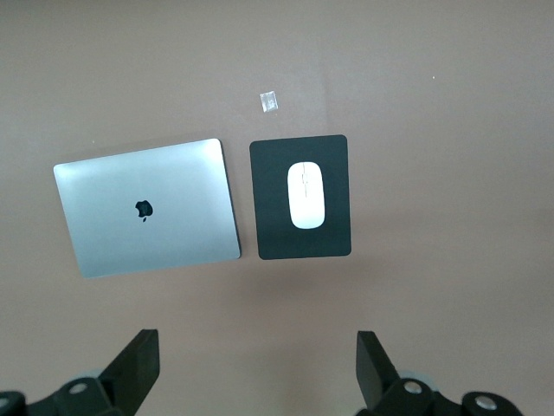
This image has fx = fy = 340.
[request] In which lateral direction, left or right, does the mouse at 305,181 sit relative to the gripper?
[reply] From what I can see, right.
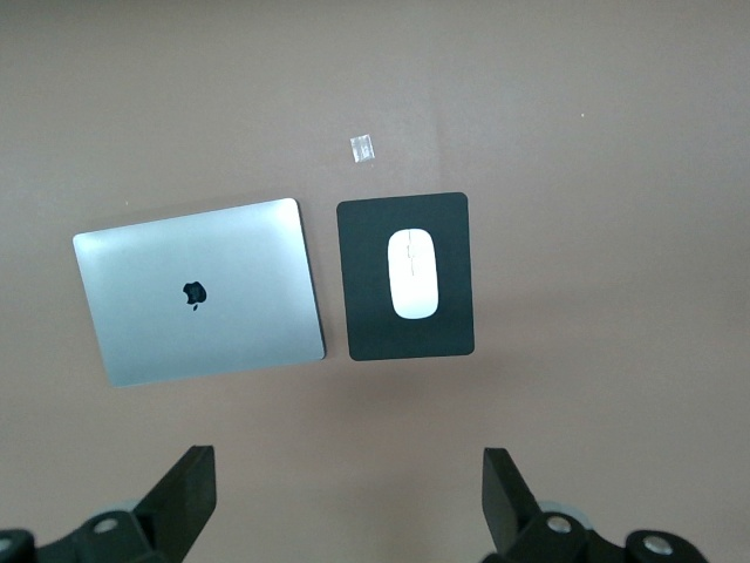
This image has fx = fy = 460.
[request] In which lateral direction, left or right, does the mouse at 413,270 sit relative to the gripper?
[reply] From what I can see, right.
